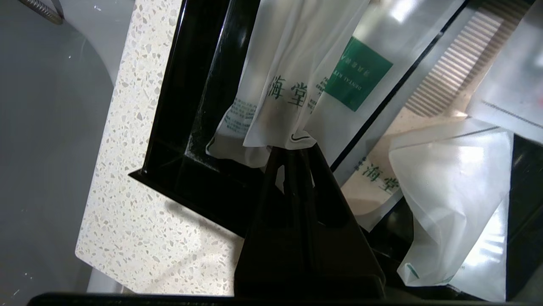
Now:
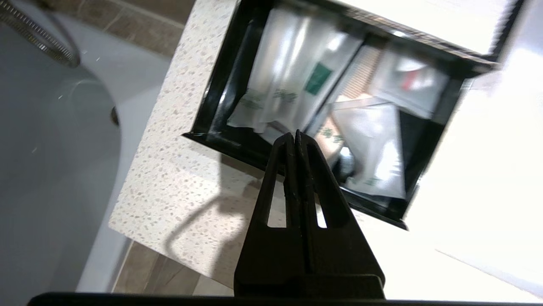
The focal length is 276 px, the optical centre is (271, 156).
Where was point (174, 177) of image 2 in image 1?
[146, 206]
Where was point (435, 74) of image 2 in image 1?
out of view
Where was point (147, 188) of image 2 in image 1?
[114, 217]
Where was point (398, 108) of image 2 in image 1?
[517, 140]
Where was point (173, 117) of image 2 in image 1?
[137, 124]
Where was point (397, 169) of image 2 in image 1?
[495, 249]
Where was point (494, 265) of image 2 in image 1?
out of view
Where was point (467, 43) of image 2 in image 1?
out of view
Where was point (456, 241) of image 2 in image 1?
out of view
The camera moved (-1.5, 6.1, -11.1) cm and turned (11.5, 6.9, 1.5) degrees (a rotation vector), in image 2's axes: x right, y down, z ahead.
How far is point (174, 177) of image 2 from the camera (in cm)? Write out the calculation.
In image 1: (146, 206)
Lens distortion: small
Without the rotation = (146, 206) rotated by (-11.5, -6.9, -1.5) degrees = (96, 276)
Disparity in y = 276 − 177 = 99 px
Pixels from centre = 276 − 156 = 120 px
Depth = (focal length × move down − pixels from centre × move ahead) / disparity = (276 × 6.1 − 120 × (-11.1)) / 99 = (1683.6 − (-1332)) / 99 = 3015.6 / 99 = 30.5 cm
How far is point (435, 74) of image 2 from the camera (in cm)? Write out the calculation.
In image 1: out of view, so can't triangulate
Estimated depth ≈ 24.1 cm
